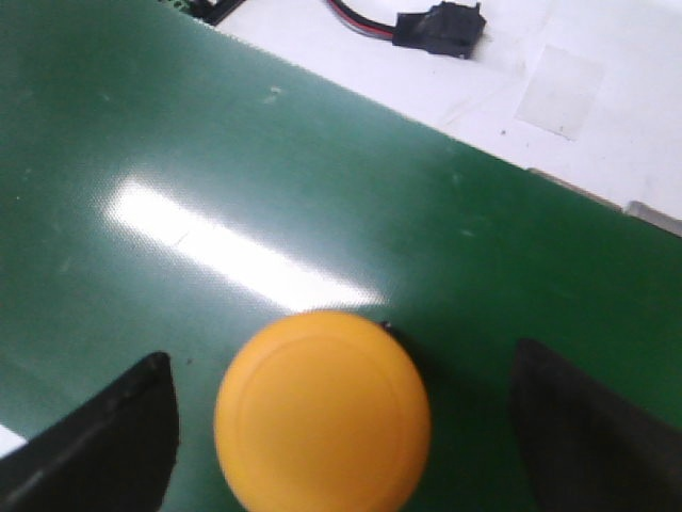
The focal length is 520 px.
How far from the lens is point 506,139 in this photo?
0.247m

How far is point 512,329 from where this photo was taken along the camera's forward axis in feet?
0.538

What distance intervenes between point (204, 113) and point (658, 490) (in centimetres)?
16.2

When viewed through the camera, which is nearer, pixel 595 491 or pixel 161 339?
pixel 595 491

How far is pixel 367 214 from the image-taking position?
0.172 metres

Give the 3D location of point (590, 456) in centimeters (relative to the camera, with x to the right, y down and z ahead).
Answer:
(4.1, 3.4, 8.5)

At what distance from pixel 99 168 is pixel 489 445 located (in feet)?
0.507

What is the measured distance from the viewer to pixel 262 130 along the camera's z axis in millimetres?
179

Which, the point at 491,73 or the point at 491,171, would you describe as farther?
the point at 491,73

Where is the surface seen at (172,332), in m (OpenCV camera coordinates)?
(-0.053, 0.028, 0.169)

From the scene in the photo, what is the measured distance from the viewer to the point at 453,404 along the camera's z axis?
0.529 ft

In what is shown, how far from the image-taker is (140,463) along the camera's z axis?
0.097 metres

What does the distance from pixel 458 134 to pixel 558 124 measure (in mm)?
47

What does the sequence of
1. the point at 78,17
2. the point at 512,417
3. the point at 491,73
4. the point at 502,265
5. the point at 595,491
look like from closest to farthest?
the point at 595,491
the point at 512,417
the point at 502,265
the point at 78,17
the point at 491,73

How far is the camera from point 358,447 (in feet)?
0.361

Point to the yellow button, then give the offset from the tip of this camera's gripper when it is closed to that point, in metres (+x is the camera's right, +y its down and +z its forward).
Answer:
(322, 411), offset (-0.006, 0.004, -0.004)

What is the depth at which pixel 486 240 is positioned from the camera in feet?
0.554
